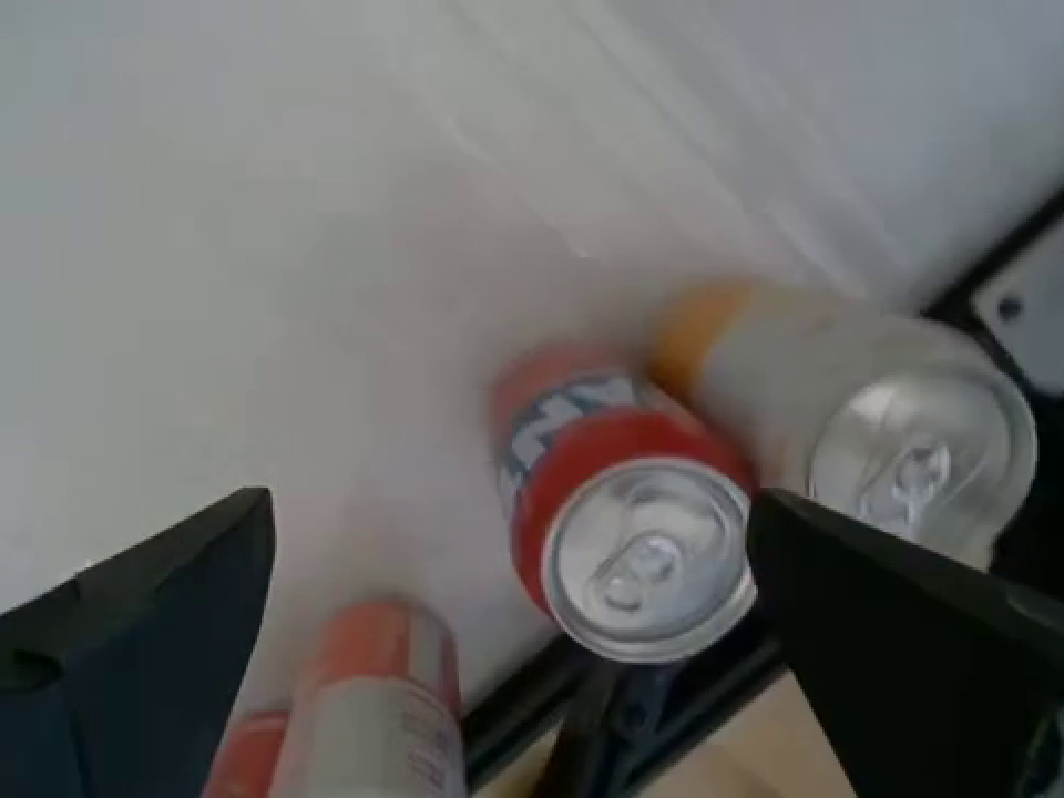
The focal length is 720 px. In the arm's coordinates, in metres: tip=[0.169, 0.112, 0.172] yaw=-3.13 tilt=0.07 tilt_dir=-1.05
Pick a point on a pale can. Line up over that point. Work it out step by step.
Pale can: at (858, 433)
Where the gripper would land: (501, 305)
Offset right in the picture ≈ 0.085 m
Offset up in the picture ≈ -0.010 m
Picture right, in the arm's axes = (cos(yaw), sin(yaw)) = (cos(-3.13), sin(-3.13)) = (-1.000, -0.012)
Picture up, in the arm's axes = (-sin(yaw), cos(yaw)) = (0.012, -1.000)
Move = offset right × picture right + offset up × picture up = 0.085 × (-1.000, -0.012) + (-0.010) × (0.012, -1.000) = (-0.085, 0.009) m
New position = tip + move = (0.169, 0.112) + (-0.085, 0.009) = (0.084, 0.121) m
Length of the move = √((-0.085)² + 0.009²) = 0.085 m
Lined up already (within 0.02 m)? 0.085 ≥ 0.02, so no
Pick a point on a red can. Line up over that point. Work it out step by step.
Red can: at (626, 522)
Where the gripper would land: (501, 305)
Offset right in the picture ≈ 0.030 m
Offset up in the picture ≈ -0.034 m
Picture right, in the arm's axes = (cos(yaw), sin(yaw)) = (cos(-3.13), sin(-3.13)) = (-1.000, -0.012)
Picture up, in the arm's axes = (-sin(yaw), cos(yaw)) = (0.012, -1.000)
Move = offset right × picture right + offset up × picture up = 0.030 × (-1.000, -0.012) + (-0.034) × (0.012, -1.000) = (-0.030, 0.034) m
New position = tip + move = (0.169, 0.112) + (-0.030, 0.034) = (0.139, 0.146) m
Length of the move = √((-0.030)² + 0.034²) = 0.045 m
Lined up already (within 0.02 m)? 0.045 ≥ 0.02, so no
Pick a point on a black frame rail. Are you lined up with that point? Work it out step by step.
Black frame rail: at (1029, 238)
Where the gripper would land: (501, 305)
Offset right in the picture ≈ 0.207 m
Offset up in the picture ≈ 0.027 m
Picture right, in the arm's axes = (cos(yaw), sin(yaw)) = (cos(-3.13), sin(-3.13)) = (-1.000, -0.012)
Picture up, in the arm's axes = (-sin(yaw), cos(yaw)) = (0.012, -1.000)
Move = offset right × picture right + offset up × picture up = 0.207 × (-1.000, -0.012) + 0.027 × (0.012, -1.000) = (-0.207, -0.029) m
New position = tip + move = (0.169, 0.112) + (-0.207, -0.029) = (-0.038, 0.083) m
Length of the move = √((-0.207)² + (-0.029)²) = 0.209 m
Lined up (within 0.02 m)? 0.209 ≥ 0.02, so no
